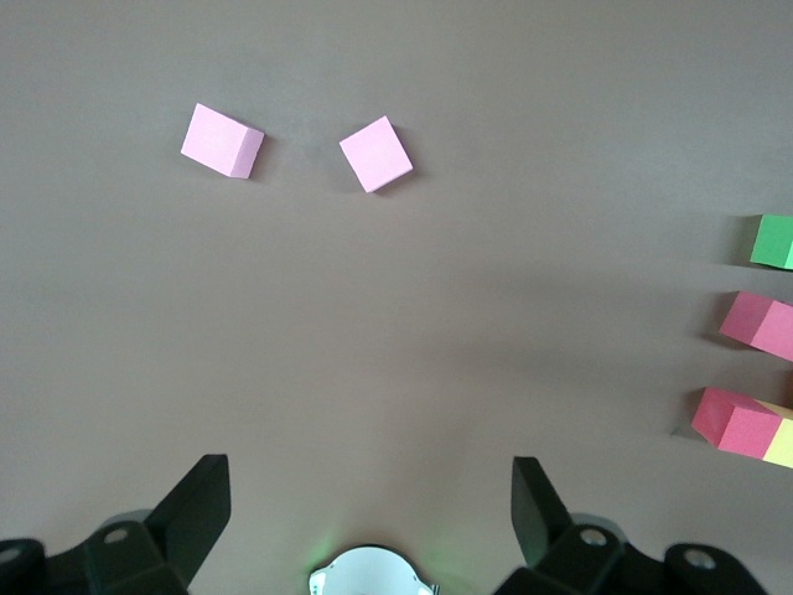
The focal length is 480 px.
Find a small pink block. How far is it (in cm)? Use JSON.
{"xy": [221, 143], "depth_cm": 54.6}
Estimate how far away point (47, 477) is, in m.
0.72
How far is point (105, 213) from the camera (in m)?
0.63
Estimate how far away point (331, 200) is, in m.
0.61
